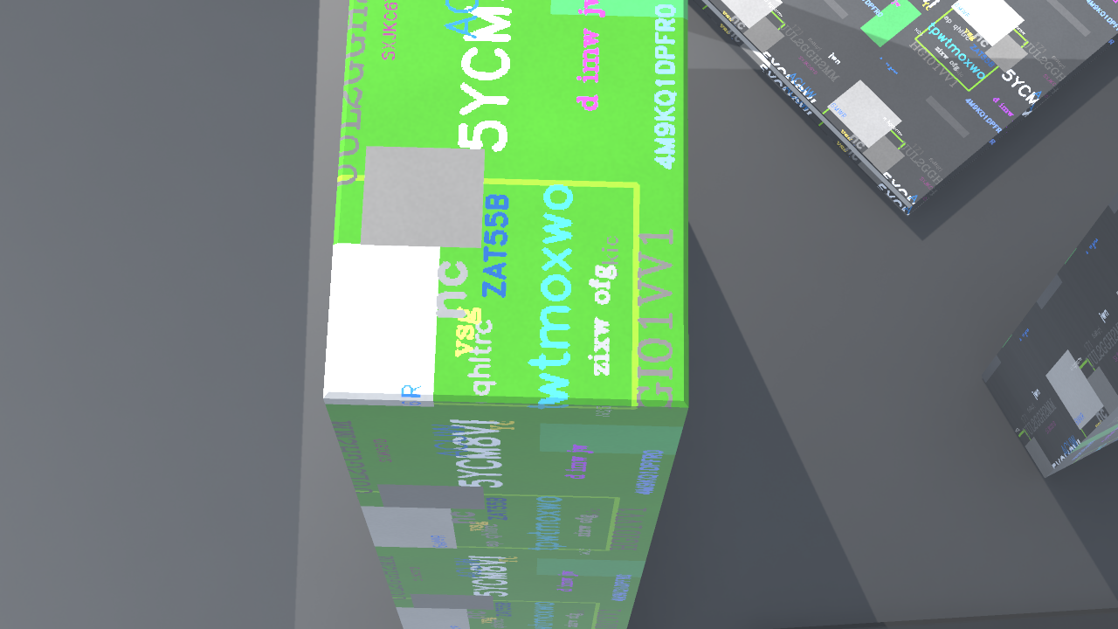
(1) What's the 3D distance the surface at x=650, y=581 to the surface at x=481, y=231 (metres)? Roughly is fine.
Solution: 0.29 m.
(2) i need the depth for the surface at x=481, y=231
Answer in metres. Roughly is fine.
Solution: 0.29 m.
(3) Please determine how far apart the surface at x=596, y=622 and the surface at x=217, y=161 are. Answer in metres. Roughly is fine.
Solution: 0.23 m.
